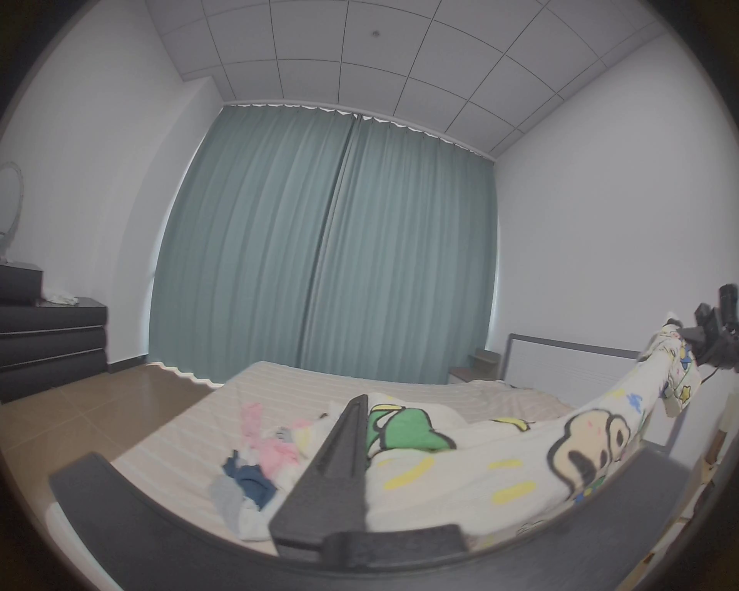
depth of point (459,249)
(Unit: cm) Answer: 179.4 centimetres
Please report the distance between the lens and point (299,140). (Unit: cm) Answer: 157.4 centimetres
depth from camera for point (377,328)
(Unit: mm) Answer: 1624 millimetres
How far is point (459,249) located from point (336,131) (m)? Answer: 1.704 metres
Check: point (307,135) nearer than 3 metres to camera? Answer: yes
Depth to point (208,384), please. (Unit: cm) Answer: 137.0 centimetres
